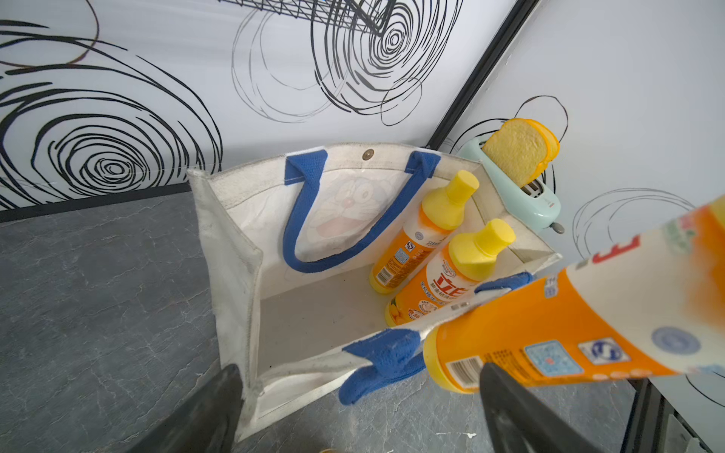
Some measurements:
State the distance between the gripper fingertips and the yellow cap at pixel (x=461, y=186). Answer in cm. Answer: Looks like 22.8 cm.
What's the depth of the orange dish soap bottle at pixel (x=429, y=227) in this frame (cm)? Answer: About 30.9 cm.
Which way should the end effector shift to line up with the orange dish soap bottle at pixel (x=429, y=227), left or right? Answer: Easy: right.
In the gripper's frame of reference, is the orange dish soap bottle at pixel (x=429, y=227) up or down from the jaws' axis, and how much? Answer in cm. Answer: Move 5.0 cm down.
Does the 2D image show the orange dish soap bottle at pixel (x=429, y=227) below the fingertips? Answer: No.
